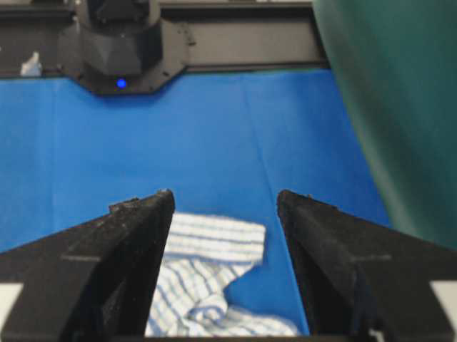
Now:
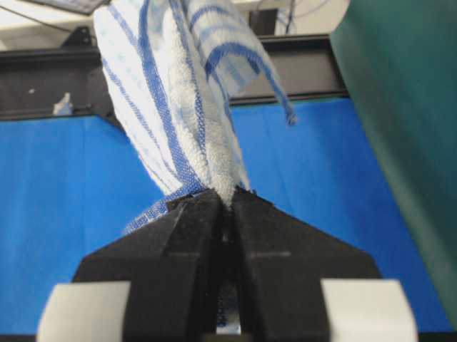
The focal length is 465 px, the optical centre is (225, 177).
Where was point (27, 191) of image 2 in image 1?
out of view
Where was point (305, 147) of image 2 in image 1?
[284, 118]
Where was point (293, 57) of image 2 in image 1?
[274, 24]
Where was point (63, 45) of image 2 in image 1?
[33, 1]
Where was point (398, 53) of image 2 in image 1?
[382, 23]
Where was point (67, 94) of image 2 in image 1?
[36, 53]
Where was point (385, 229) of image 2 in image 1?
[360, 203]
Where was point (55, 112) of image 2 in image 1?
[22, 73]
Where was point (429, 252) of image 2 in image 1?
[403, 227]
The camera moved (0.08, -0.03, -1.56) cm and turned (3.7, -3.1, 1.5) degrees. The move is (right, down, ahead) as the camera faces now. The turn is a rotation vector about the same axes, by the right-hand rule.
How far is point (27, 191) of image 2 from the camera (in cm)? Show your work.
Same point in image 1: out of view, so can't triangulate
Depth by eye ~ 63.1 cm
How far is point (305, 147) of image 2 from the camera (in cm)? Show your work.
Same point in image 1: (284, 118)
Lens distortion: small
With the camera's turn undone = (284, 118) rotated by (-3.7, 3.1, -1.5) degrees = (308, 146)
Disparity in x = 308 - 305 = 3 px, too small to triangulate
Depth by eye ~ 70.1 cm
